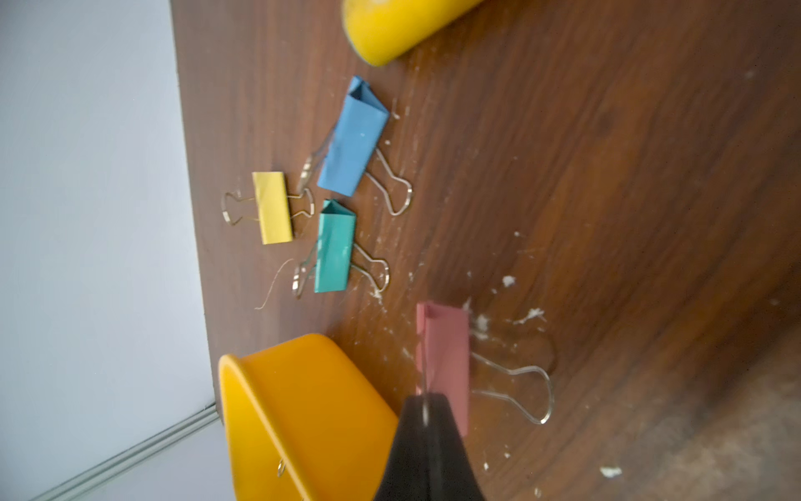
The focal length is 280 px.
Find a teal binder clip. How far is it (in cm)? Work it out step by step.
Pixel: (335, 244)
Edges: (337, 202), (341, 290)
Size in the image = sqrt((341 - 337)^2 + (290 - 202)^2) = 88 px
True size ≈ 5.4 cm
Distance = focal length * true size / size in the image = 280 * 5.4 / 88 = 17.2 cm
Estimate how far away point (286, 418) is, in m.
0.144
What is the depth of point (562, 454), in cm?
11.3
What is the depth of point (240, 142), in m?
0.275
